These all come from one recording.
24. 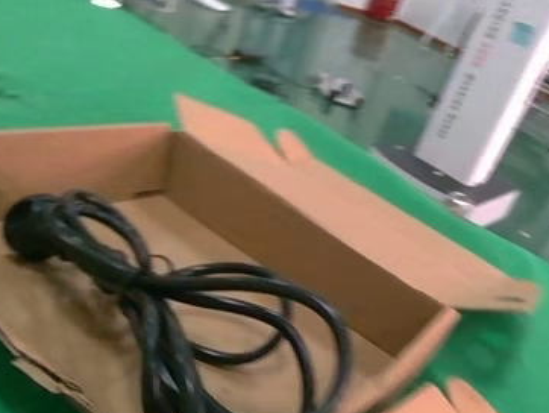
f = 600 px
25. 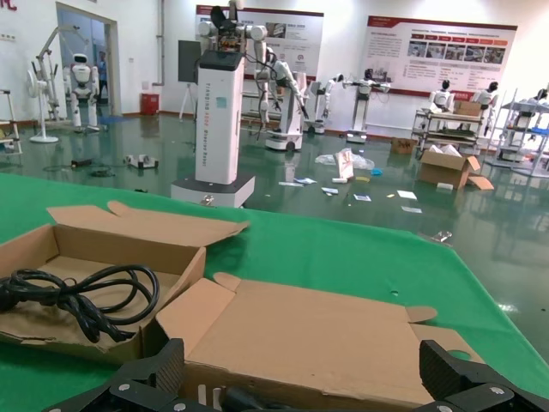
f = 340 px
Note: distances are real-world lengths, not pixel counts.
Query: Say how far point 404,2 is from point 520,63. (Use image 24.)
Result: 467 centimetres
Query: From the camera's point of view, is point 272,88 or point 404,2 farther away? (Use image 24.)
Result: point 404,2
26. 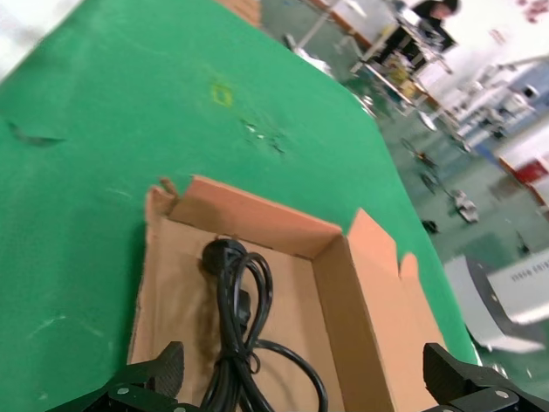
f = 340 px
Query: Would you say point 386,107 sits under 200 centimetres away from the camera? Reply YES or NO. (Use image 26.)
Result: NO
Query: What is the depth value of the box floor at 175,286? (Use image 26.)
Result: 27 centimetres
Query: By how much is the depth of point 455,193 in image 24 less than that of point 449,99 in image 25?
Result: 357 centimetres
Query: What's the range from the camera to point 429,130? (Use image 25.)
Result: 571 centimetres
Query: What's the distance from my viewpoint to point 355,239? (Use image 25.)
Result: 69 centimetres
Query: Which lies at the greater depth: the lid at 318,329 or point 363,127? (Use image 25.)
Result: point 363,127
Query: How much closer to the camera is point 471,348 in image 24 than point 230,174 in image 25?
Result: 225 centimetres
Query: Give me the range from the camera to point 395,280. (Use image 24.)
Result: 36 centimetres
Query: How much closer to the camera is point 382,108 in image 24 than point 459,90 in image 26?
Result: 76 centimetres
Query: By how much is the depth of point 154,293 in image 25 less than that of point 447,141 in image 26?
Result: 475 centimetres
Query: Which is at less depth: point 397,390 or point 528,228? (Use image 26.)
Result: point 397,390
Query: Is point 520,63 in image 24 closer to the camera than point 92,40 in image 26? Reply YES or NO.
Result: NO
